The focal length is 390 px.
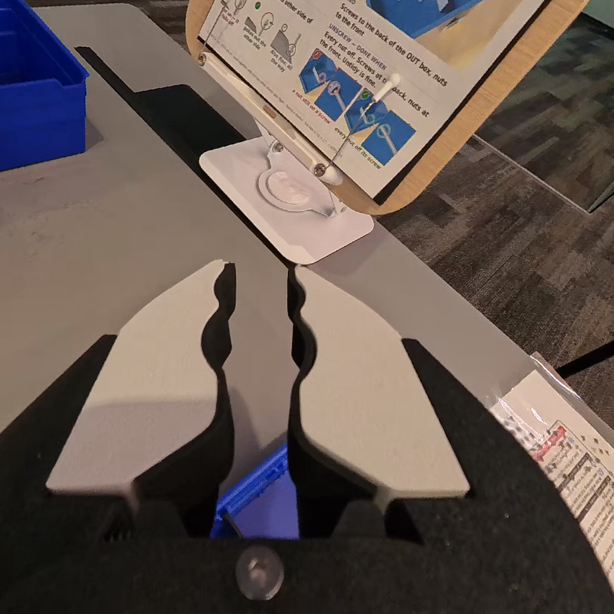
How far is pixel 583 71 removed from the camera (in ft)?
13.715

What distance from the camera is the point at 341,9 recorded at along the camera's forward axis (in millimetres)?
336

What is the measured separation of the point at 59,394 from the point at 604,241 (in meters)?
2.755

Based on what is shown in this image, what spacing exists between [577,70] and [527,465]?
5.321 metres

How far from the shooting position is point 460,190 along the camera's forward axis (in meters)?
2.149

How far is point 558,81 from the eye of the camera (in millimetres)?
3760

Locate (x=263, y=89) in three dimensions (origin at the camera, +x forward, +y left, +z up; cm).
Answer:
(38.4, 4.9, 21.8)

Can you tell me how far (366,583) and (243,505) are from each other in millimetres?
279

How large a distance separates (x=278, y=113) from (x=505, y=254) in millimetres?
1795

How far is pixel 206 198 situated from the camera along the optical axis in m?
0.489

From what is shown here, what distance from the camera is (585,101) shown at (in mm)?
3636

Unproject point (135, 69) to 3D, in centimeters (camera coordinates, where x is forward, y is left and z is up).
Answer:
(59.2, 28.4, 38.5)

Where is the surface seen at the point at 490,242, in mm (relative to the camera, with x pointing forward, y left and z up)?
(1954, -827, 312)

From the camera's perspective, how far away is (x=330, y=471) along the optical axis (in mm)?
68

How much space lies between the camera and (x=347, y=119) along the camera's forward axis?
35.0 centimetres

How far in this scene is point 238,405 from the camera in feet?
1.170
